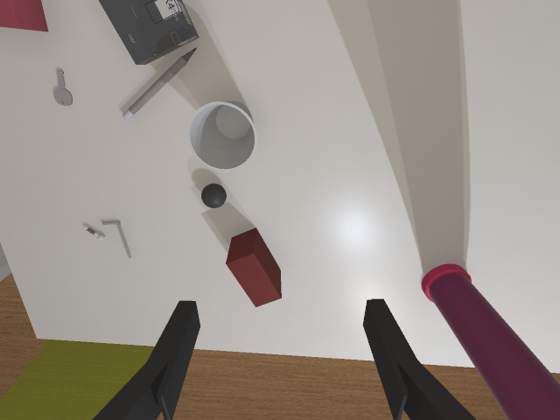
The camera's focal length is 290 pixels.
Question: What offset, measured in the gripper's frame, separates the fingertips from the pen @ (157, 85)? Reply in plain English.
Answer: Should be 167 mm left, 64 mm up and 344 mm forward.

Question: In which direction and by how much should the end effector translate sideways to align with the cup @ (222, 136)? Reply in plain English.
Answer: Should be 85 mm left.

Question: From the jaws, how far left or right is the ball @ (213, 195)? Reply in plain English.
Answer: About 101 mm left, I think.

